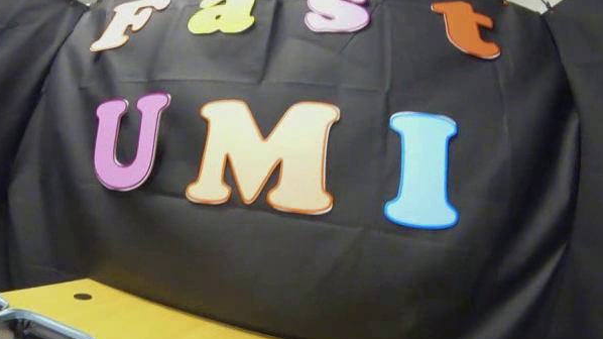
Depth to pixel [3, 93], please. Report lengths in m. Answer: ~0.767 m
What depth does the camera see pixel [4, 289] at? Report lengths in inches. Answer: ~27.8 in
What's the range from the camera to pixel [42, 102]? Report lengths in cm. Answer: ~93.1 cm
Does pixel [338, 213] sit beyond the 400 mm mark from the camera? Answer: Yes
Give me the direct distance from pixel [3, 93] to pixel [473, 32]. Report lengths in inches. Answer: ~61.4 in
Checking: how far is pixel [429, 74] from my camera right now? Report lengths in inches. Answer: ~31.8 in
